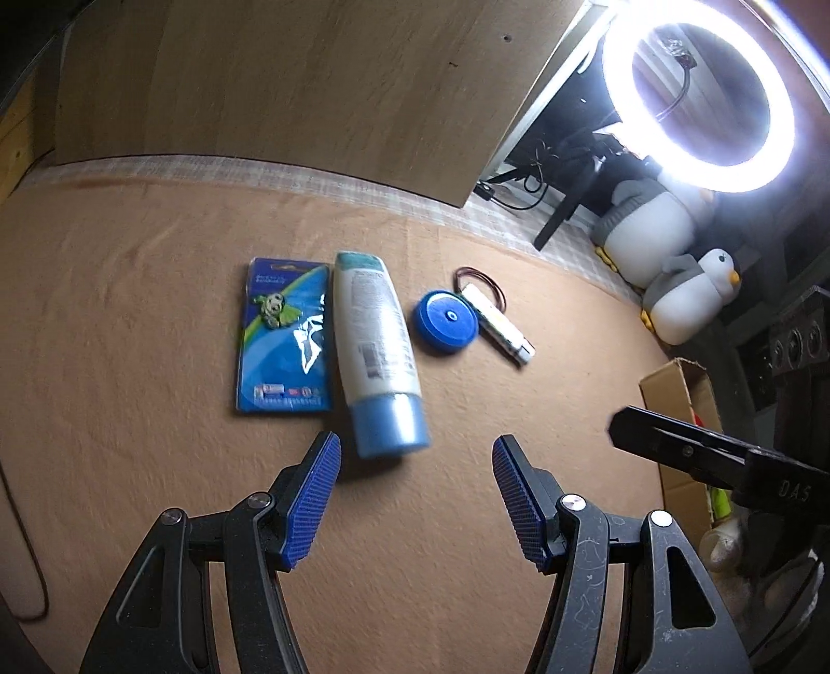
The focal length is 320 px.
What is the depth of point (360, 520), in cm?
15.9
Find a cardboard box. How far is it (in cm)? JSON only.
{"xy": [680, 393], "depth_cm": 28.4}
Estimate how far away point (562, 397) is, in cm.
26.8
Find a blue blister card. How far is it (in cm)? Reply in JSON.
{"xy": [284, 337], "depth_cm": 18.3}
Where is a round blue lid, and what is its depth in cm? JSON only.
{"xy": [445, 322], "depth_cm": 23.2}
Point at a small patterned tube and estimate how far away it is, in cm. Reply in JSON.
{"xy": [500, 323], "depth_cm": 25.9}
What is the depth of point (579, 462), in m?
0.243
